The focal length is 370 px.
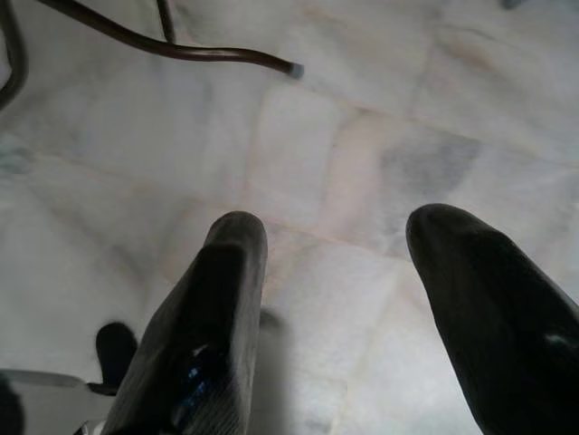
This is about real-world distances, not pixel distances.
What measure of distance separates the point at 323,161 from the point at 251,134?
0.144m

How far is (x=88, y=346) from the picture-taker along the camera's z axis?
642 mm

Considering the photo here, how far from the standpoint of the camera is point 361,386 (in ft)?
2.038

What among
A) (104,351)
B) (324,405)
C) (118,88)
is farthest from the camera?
(118,88)

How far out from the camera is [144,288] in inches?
25.60

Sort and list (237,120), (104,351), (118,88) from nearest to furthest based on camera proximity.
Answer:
(104,351) < (237,120) < (118,88)

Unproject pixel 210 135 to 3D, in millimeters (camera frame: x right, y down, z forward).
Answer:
(-154, -151, 698)

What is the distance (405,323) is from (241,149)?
426mm

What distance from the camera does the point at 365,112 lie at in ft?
2.262

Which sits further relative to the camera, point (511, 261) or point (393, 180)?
point (393, 180)

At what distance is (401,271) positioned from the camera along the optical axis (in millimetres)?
639

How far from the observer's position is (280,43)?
73.4 cm

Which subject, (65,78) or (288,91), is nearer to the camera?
(288,91)

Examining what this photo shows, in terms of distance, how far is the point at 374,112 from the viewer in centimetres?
68.9

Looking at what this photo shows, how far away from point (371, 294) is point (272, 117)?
0.370 metres

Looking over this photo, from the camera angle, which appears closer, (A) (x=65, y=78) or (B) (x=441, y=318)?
(B) (x=441, y=318)

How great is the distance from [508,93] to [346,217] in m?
0.429

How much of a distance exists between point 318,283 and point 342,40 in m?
0.489

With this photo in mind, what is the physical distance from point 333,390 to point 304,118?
48.7 centimetres

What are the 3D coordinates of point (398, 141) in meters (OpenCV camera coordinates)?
(0.199, -0.135, 0.676)

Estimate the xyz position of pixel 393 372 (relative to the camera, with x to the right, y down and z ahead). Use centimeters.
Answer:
(17.3, 26.8, 62.0)

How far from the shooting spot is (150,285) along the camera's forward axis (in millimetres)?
651

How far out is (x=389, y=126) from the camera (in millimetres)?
683
